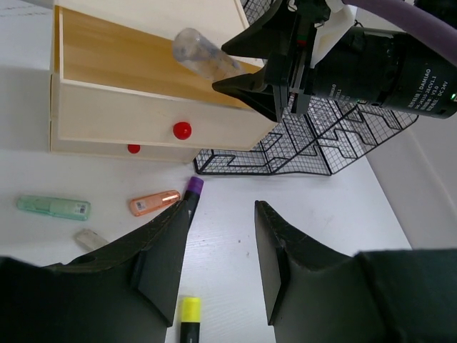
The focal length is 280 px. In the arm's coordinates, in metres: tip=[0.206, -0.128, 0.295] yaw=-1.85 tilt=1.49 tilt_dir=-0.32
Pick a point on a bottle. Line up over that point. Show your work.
Bottle: pixel (194, 51)
Where the gripper would land: (117, 298)
Error right in the picture ~ -0.016 m (measured in the arm's xy plane; from this camera angle, the point appears right of the landing spot)
Error up in the picture ~ 0.164 m
Picture right, in the arm's axes = (cos(yaw), sin(yaw)) = (cos(-1.85), sin(-1.85)) = (-0.276, -0.961)
Picture up, in the arm's axes = (-sin(yaw), cos(yaw)) = (0.961, -0.276)
Move = error right * picture right + error up * picture up = -0.016 * (-0.276, -0.961) + 0.164 * (0.961, -0.276) = (0.162, -0.030) m
Target = tip + move = (0.206, -0.128) + (0.162, -0.030) = (0.368, -0.158) m
Distance to move = sqrt(0.162**2 + (-0.030)**2) = 0.165 m
Lined up before the move (within 0.02 m)? 0.165 >= 0.02, so no
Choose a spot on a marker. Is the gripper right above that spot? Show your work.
Marker: pixel (191, 304)
Where the gripper would land: (117, 298)
Error right in the picture ~ 0.098 m
Error up in the picture ~ -0.001 m
Picture right, in the arm's axes = (cos(yaw), sin(yaw)) = (cos(-1.85), sin(-1.85)) = (-0.276, -0.961)
Picture up, in the arm's axes = (-sin(yaw), cos(yaw)) = (0.961, -0.276)
Move = error right * picture right + error up * picture up = 0.098 * (-0.276, -0.961) + (-0.001) * (0.961, -0.276) = (-0.028, -0.094) m
Target = tip + move = (0.206, -0.128) + (-0.028, -0.094) = (0.178, -0.222) m
Distance to move = sqrt((-0.028)**2 + (-0.094)**2) = 0.098 m
Lined up (within 0.02 m)? 0.098 >= 0.02, so no
